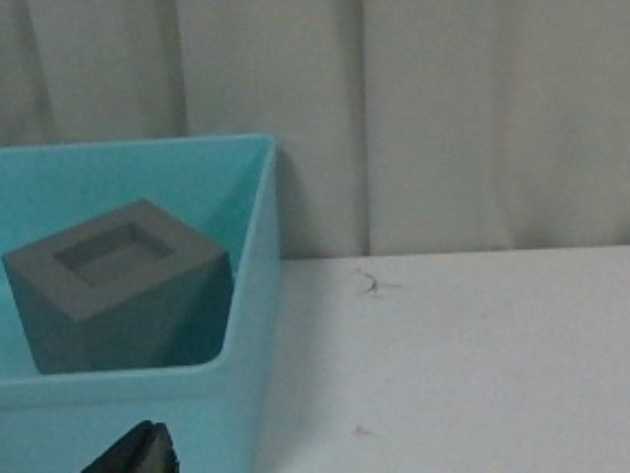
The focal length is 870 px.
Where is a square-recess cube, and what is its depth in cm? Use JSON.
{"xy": [125, 290], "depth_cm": 44.4}
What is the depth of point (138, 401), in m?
0.366
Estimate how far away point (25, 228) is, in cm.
57.9
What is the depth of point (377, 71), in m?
0.537
